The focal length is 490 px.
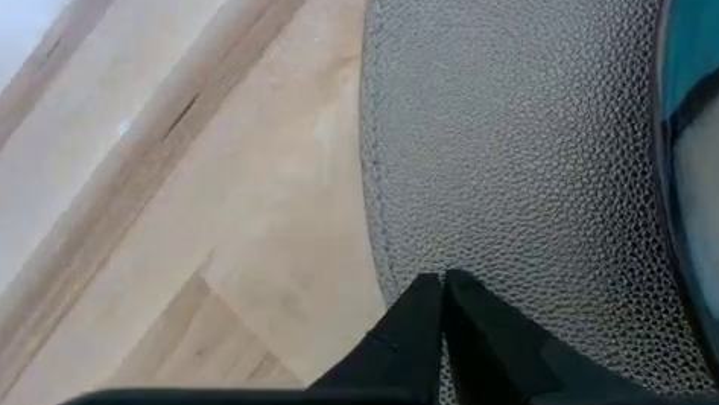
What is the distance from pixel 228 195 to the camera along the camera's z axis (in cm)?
13.1

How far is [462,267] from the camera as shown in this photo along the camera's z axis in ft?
0.36

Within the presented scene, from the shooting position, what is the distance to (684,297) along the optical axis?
0.09m

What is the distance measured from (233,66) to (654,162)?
0.10 meters

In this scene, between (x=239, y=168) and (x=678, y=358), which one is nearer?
(x=678, y=358)

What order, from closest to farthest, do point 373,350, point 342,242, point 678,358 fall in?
point 373,350 < point 678,358 < point 342,242

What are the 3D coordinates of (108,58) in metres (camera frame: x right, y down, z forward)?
(-0.072, -0.041, 0.148)

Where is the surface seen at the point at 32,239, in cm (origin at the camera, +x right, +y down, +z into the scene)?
(-9.5, 1.1, 14.8)

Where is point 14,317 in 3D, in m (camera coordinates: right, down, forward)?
(-0.100, 0.033, 0.147)

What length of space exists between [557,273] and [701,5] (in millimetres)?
62

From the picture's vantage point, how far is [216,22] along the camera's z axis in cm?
13.8

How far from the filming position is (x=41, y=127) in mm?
152

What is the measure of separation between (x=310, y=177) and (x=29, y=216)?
0.291ft

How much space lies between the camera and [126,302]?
136 millimetres

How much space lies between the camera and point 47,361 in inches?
5.58

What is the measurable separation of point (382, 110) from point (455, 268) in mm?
41

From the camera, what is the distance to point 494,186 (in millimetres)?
108

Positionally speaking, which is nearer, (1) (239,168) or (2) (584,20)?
(2) (584,20)

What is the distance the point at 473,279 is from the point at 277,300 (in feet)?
0.17

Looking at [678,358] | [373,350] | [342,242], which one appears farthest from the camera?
[342,242]

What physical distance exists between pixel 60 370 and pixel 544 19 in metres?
0.16

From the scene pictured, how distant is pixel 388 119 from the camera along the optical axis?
0.12m

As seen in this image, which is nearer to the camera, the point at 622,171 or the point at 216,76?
the point at 622,171
